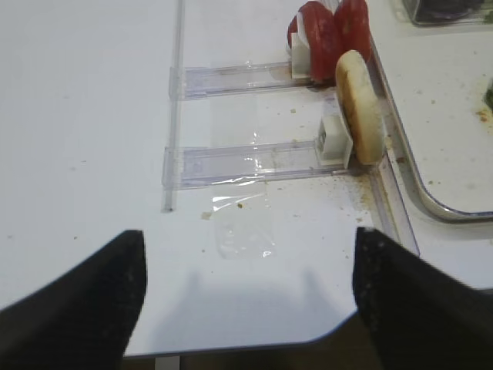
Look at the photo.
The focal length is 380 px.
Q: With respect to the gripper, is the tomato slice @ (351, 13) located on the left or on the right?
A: Right.
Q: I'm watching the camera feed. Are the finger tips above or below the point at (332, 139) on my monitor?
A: Below.
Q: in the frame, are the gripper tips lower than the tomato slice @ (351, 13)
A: Yes.
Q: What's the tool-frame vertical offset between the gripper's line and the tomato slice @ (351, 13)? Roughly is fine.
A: Up by 0.07 metres.
